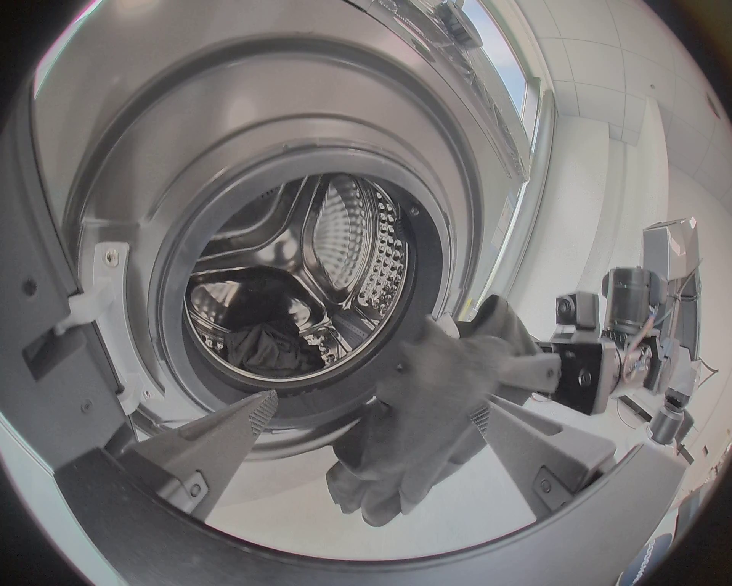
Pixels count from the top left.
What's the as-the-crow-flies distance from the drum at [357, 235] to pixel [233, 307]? Approximately 34.3 cm
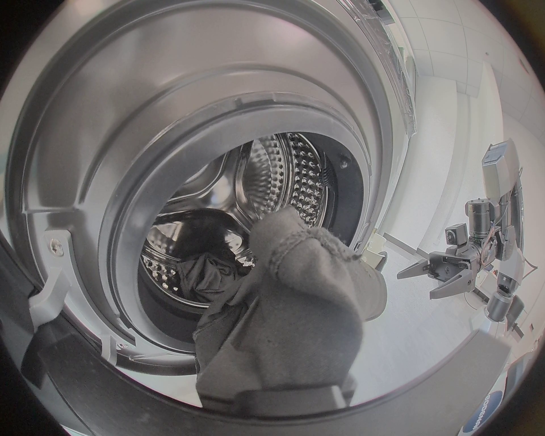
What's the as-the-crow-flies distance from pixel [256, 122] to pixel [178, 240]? Approximately 39.5 cm
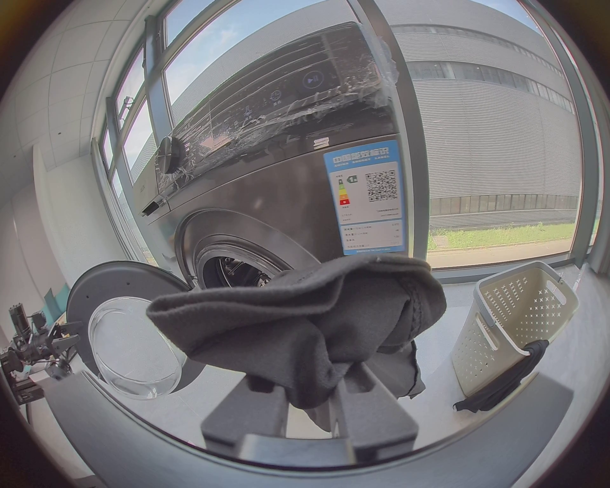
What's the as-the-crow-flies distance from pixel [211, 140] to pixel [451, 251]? Approximately 99.8 cm
